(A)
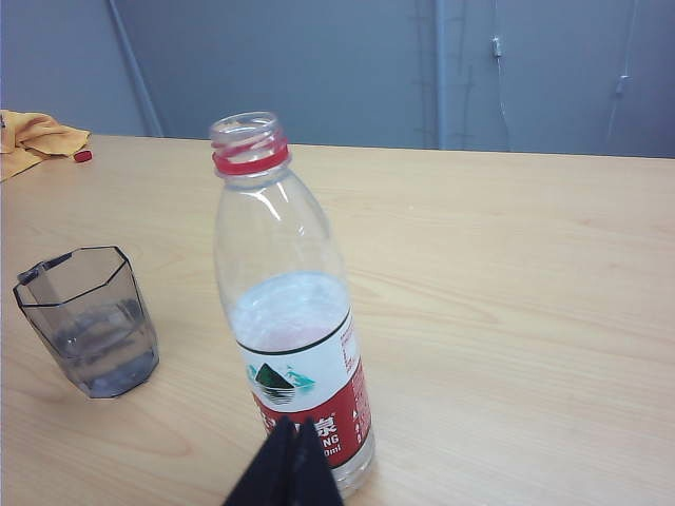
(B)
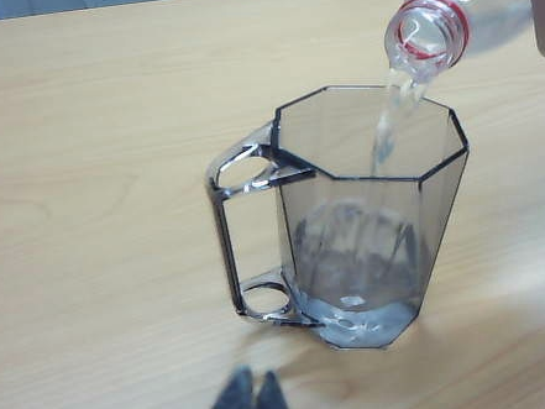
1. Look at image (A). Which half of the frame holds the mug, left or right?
Left.
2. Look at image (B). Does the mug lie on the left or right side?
Right.
